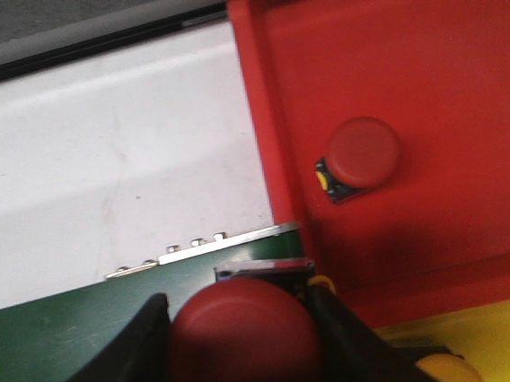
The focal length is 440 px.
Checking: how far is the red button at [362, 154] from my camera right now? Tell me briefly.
21.9 cm from the camera.
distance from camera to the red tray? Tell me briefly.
Estimated at 28.1 cm.
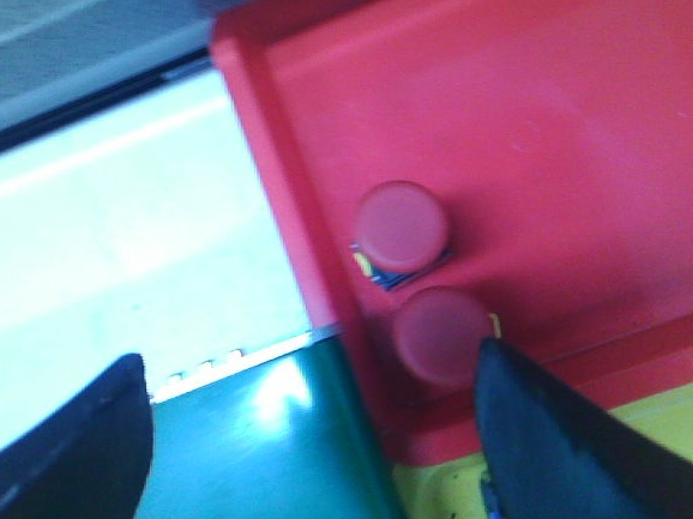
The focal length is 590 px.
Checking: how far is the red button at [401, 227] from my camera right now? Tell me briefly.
22.6 cm from the camera.
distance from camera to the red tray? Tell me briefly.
Estimated at 29.8 cm.
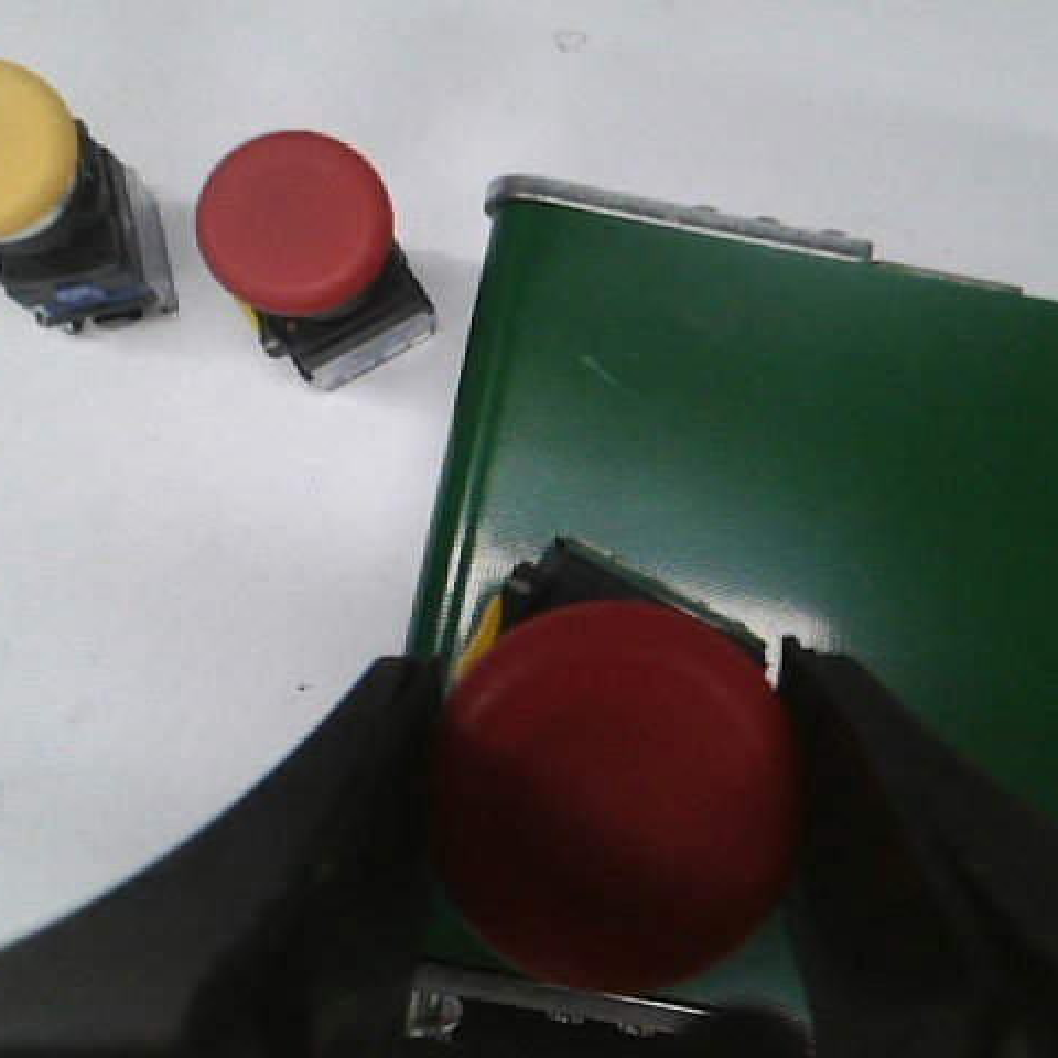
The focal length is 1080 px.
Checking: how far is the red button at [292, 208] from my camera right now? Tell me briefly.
21.7 cm from the camera.
